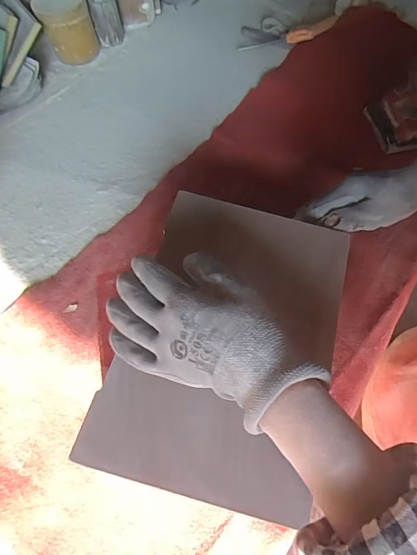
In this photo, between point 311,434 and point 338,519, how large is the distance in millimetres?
53

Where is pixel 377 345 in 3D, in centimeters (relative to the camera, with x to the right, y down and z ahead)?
(21.9, 8.6, 44.6)

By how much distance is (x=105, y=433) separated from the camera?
314 millimetres

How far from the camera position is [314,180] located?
0.548 metres

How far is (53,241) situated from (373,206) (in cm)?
42.7

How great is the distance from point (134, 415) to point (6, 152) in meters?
0.479

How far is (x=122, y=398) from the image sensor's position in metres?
0.325

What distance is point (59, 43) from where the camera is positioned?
613mm

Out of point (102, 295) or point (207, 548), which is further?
point (102, 295)

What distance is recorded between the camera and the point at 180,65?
650mm

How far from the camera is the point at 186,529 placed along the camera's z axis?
0.394 m

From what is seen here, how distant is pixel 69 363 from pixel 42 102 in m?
0.445

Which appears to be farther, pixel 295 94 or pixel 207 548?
pixel 295 94

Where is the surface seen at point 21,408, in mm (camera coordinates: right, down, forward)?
(-210, 147, 442)

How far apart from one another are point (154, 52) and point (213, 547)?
2.521 ft

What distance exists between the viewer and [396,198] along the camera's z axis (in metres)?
0.351

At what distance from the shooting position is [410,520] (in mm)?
182

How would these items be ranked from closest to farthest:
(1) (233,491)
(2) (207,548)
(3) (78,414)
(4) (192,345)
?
(4) (192,345) → (1) (233,491) → (2) (207,548) → (3) (78,414)

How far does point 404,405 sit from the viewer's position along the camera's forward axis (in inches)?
25.73

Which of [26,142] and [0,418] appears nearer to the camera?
[0,418]

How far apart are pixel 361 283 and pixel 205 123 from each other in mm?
372

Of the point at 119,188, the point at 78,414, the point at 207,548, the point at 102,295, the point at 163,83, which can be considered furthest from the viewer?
the point at 163,83

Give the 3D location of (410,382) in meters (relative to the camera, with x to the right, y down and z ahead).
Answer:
(0.367, 0.188, 0.626)
